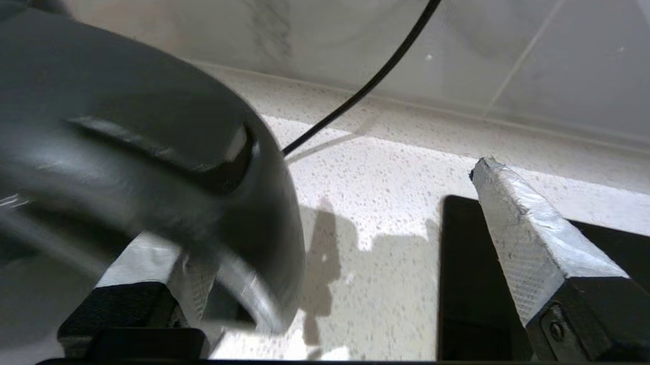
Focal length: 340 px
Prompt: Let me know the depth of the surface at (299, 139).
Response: About 33.8 cm.

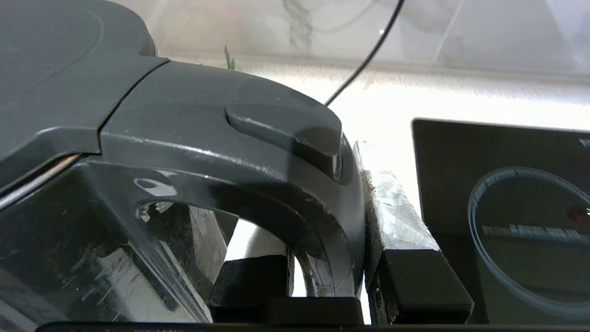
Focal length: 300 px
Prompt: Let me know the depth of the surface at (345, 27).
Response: About 43.0 cm.

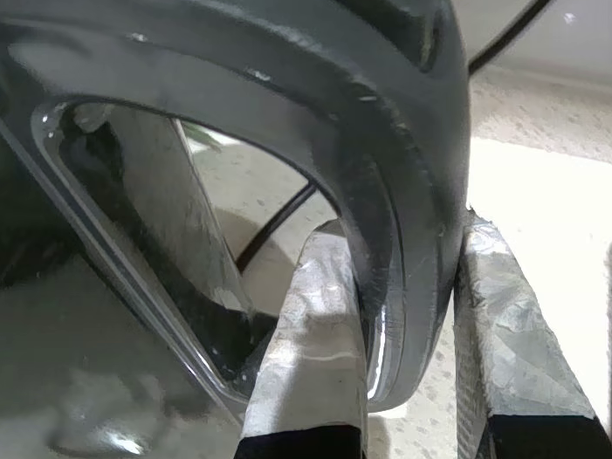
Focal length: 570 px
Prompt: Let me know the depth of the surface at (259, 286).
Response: About 29.8 cm.

